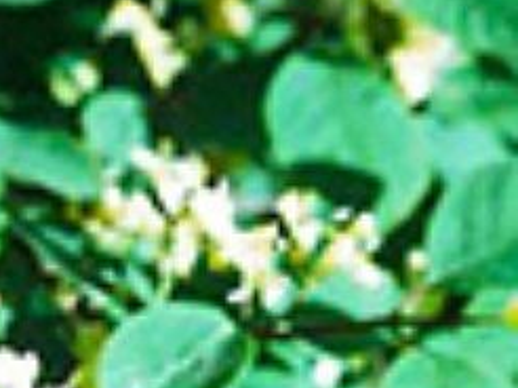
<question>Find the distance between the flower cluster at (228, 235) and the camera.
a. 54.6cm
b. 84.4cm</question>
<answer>b. 84.4cm</answer>
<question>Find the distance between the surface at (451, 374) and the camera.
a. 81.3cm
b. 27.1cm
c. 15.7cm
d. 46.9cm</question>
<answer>a. 81.3cm</answer>
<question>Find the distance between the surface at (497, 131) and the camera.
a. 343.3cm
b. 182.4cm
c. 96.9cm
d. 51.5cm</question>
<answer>c. 96.9cm</answer>
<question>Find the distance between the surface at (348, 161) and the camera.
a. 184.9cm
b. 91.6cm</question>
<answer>b. 91.6cm</answer>
